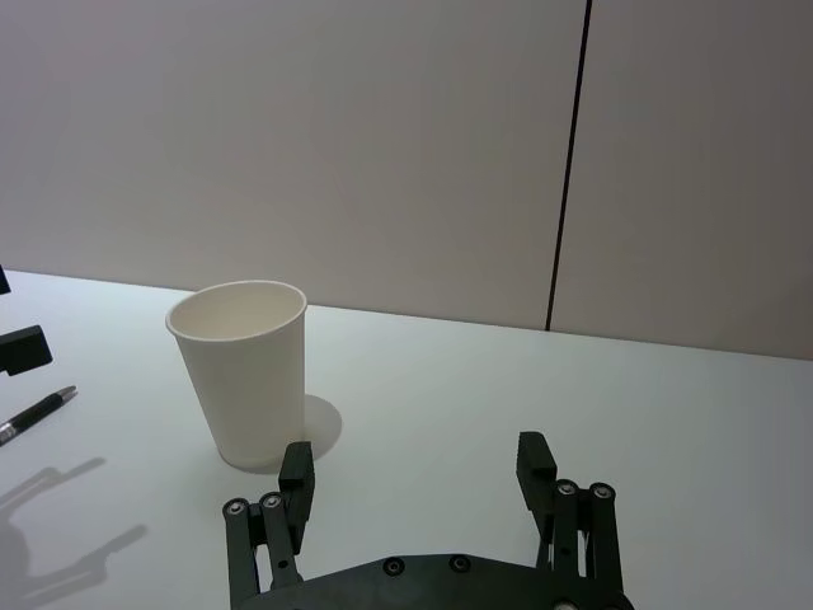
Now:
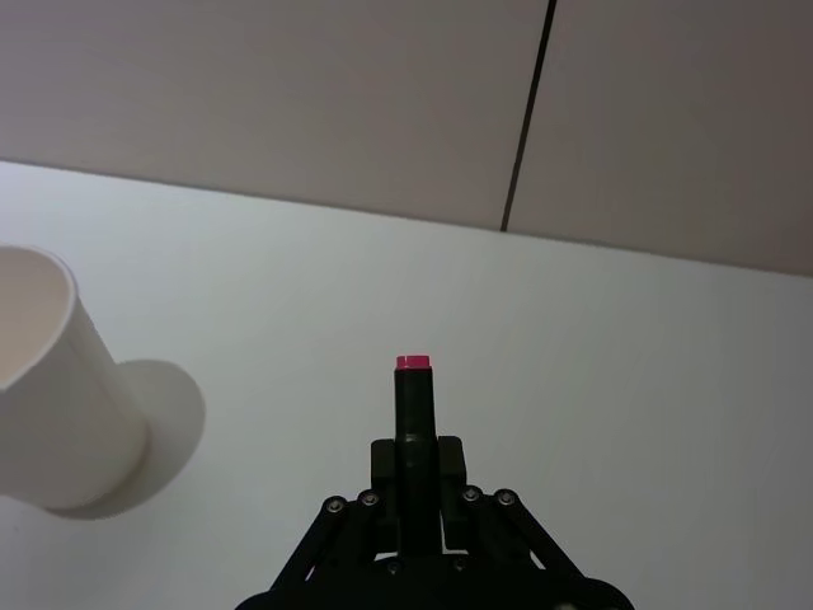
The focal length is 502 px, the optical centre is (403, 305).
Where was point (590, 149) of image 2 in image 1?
[600, 267]
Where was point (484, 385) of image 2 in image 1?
[542, 414]
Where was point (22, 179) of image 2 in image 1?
hidden
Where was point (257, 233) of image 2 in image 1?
[368, 332]
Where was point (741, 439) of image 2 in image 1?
[742, 447]
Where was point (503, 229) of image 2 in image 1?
[547, 329]
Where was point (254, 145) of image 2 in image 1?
[371, 275]
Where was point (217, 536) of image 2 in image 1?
[356, 491]
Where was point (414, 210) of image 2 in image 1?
[480, 319]
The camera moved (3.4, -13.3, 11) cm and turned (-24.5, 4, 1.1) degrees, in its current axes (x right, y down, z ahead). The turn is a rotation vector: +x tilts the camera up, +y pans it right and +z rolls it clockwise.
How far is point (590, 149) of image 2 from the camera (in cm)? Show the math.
In image 1: (600, 267)
Lens distortion: small
Without the rotation = (600, 267) rotated by (24.5, -4, -1.1) degrees = (581, 29)
Parallax in y = 29 − 149 = -120 px
Pixels from centre = 29 − 305 = -276 px
Depth = (focal length × move down − pixels from centre × move ahead) ÷ parallax = (502 × (-13.3) − (-276) × 11) ÷ (-120) = (-6676.6 − (-3036)) ÷ (-120) = -3640.6 ÷ (-120) = 30.3 cm
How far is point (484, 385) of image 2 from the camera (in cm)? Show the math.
In image 1: (542, 414)
Lens distortion: small
Without the rotation = (542, 414) rotated by (24.5, -4, -1.1) degrees = (505, 194)
Parallax in y = 194 − 385 = -191 px
Pixels from centre = 194 − 305 = -111 px
Depth = (focal length × move down − pixels from centre × move ahead) ÷ parallax = (502 × (-13.3) − (-111) × 11) ÷ (-191) = (-6676.6 − (-1221)) ÷ (-191) = -5455.6 ÷ (-191) = 28.6 cm
